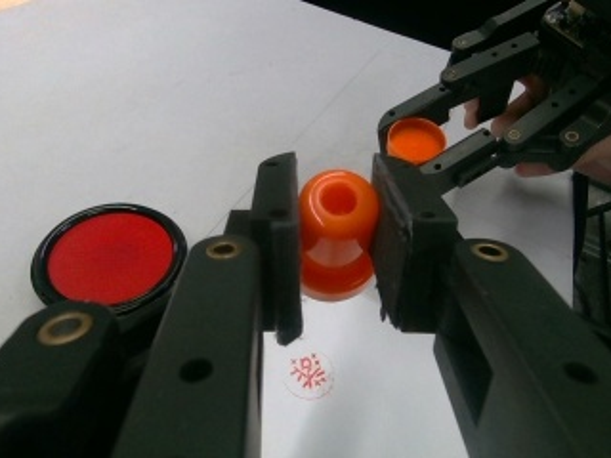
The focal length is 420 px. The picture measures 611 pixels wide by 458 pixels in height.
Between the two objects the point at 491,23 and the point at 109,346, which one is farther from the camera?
the point at 491,23

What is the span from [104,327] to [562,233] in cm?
29.9

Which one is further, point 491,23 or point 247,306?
point 491,23

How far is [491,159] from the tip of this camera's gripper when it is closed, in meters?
0.11

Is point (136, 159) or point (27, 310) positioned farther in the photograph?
point (136, 159)

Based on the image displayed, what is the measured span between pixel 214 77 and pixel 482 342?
1.066 ft

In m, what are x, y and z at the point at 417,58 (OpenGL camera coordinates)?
(0.116, 0.177, -0.428)

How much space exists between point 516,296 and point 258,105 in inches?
11.29

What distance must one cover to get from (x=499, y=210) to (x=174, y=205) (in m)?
0.21

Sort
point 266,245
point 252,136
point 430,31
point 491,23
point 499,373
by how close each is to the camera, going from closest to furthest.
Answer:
point 499,373
point 266,245
point 491,23
point 252,136
point 430,31

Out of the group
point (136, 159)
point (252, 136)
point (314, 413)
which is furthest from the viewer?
point (252, 136)

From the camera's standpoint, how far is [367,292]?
220mm

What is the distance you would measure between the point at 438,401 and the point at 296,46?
0.34 m

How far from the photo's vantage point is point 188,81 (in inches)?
13.01

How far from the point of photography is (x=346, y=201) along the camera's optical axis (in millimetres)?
105

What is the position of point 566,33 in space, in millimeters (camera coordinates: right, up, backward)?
(120, 90, -189)

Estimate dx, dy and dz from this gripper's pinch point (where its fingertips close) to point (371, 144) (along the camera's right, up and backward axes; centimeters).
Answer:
(4.5, 5.9, -20.4)

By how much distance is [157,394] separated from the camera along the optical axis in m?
0.05

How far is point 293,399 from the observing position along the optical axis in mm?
177

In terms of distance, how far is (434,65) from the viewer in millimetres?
422

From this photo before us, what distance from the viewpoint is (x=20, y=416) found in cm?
4.3

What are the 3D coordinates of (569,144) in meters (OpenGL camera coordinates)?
(0.110, 0.035, -0.171)

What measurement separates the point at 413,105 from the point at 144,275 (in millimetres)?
150

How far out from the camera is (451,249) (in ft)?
0.28

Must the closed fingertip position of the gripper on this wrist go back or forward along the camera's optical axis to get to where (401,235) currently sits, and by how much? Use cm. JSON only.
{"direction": "back", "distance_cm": 2.0}

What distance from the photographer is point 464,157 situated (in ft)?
0.58

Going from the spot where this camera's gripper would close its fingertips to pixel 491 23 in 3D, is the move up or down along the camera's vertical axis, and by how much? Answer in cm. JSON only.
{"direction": "up", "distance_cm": 10.0}
